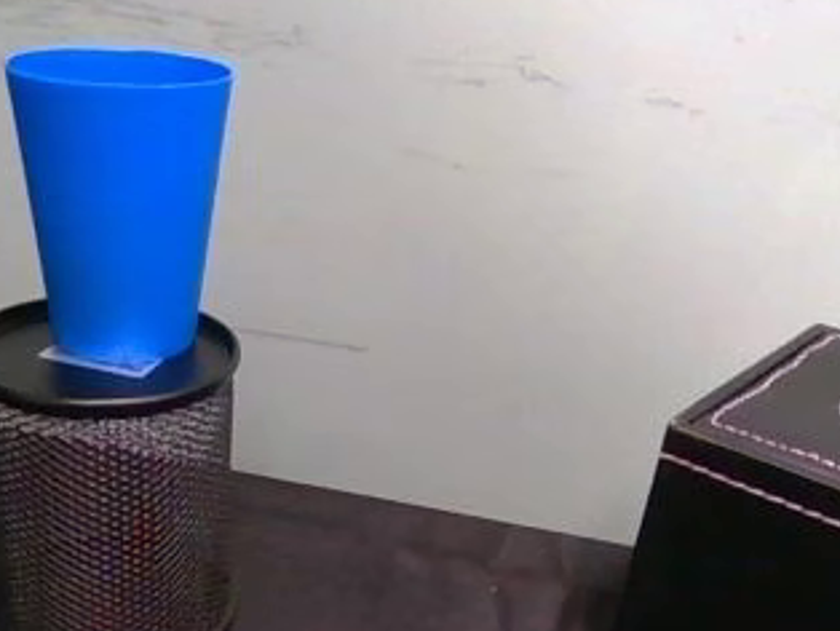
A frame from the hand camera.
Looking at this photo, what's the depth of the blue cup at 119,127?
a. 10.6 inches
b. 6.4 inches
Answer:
a
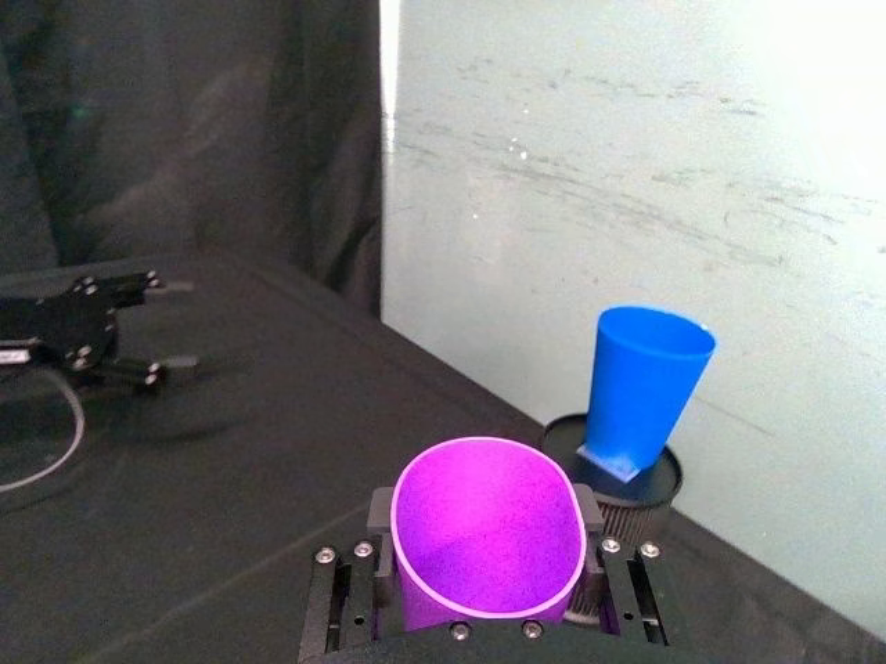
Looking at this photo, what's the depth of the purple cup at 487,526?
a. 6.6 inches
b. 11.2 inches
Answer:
a
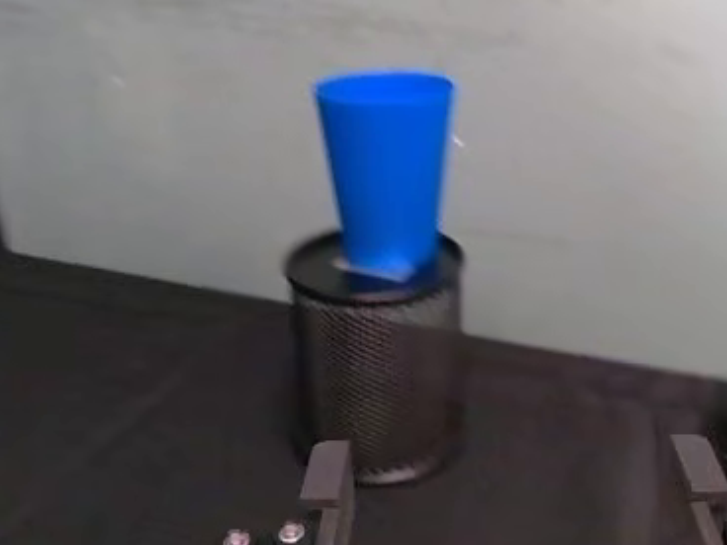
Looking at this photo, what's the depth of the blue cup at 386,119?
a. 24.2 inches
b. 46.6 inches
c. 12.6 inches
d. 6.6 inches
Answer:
c
